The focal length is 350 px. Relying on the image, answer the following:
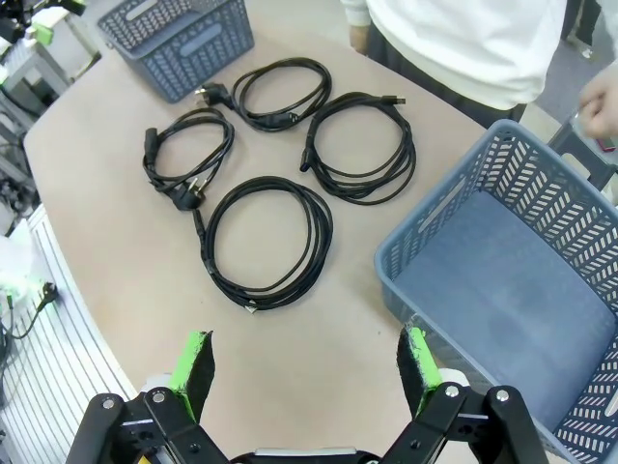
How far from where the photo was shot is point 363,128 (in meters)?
0.480

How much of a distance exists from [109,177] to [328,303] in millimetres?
426

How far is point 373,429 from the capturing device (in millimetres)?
336

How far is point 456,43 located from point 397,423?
48.8cm

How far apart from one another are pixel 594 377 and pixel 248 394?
1.388 feet

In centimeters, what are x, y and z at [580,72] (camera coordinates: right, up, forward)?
(157.7, 96.2, 139.8)

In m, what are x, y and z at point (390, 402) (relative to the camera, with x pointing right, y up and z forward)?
(0.090, -0.178, 0.344)

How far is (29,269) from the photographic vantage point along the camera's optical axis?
2.109 feet

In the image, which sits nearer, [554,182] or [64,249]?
[554,182]

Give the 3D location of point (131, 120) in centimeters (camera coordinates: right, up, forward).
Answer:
(-33.0, 22.2, 56.8)

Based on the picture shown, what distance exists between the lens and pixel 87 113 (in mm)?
609

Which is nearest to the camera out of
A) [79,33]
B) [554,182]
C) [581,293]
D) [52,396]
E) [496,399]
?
[496,399]

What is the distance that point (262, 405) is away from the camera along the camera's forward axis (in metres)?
0.364

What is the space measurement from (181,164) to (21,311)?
57.4cm

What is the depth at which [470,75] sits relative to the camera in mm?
421

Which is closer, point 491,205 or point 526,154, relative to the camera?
point 526,154

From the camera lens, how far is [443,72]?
1.510 ft

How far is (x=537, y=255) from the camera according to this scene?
1.215 ft

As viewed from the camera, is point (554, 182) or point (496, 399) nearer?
point (496, 399)

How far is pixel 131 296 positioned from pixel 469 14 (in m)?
0.587

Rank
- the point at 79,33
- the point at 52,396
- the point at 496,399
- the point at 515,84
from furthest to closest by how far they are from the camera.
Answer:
the point at 79,33 > the point at 52,396 > the point at 515,84 > the point at 496,399

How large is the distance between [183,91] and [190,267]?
0.325 metres

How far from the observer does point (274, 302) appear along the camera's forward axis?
1.306 ft
